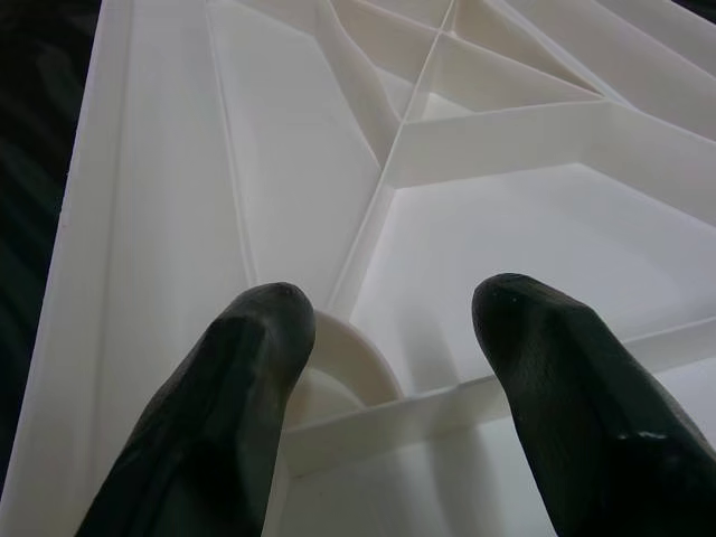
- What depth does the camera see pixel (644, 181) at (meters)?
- 0.195 m
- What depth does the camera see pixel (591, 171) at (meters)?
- 0.206 m
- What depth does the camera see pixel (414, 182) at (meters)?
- 0.186 m
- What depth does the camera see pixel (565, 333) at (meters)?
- 0.070 m
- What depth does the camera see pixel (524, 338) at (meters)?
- 0.080 m
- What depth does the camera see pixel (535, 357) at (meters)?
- 0.076 m
